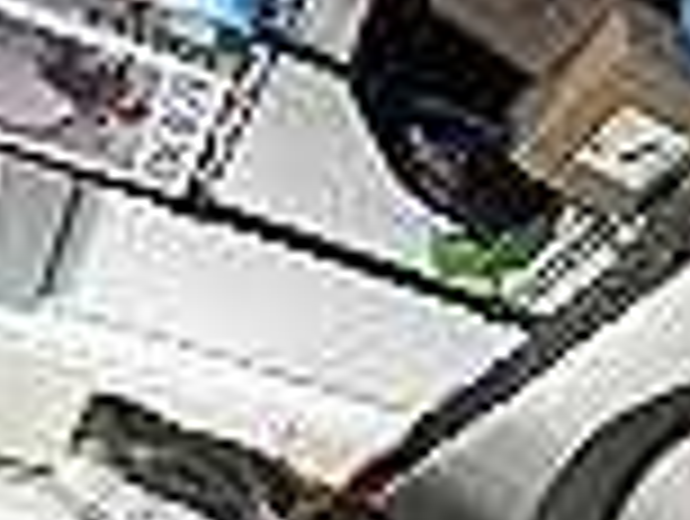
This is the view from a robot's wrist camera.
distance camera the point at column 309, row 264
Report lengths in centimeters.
~159cm
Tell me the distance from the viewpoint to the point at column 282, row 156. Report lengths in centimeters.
~134cm
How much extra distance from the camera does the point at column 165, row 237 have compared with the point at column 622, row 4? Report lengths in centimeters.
~89cm
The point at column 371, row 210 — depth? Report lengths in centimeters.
~142cm
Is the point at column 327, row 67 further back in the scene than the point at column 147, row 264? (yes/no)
no
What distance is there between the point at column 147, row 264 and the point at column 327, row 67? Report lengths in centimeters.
~70cm
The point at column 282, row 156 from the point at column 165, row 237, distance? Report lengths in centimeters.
~36cm
